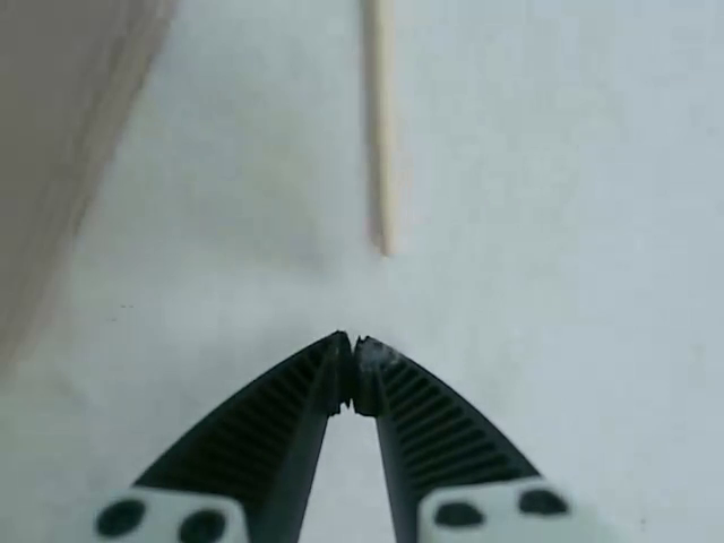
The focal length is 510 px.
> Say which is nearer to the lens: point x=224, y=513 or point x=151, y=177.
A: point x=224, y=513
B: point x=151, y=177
A
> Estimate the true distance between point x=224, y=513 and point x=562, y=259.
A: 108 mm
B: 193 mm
A
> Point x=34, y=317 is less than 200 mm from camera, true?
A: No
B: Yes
B
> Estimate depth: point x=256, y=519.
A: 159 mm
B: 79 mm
B
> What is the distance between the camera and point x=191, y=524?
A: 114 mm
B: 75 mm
B
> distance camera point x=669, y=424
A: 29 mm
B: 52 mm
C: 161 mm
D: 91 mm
C
